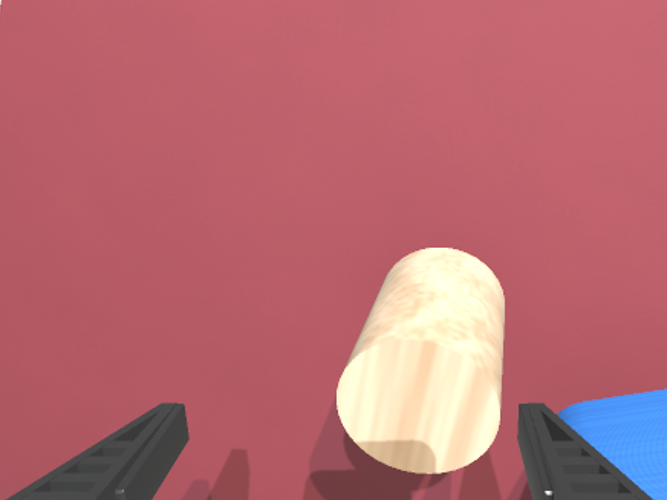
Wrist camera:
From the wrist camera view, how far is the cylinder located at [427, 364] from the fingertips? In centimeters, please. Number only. 2.1
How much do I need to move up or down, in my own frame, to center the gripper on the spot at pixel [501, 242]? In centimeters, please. up 2.7
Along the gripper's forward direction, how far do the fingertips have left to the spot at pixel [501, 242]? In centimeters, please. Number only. 4.1
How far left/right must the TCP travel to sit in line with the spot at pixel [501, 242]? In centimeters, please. right 3.6
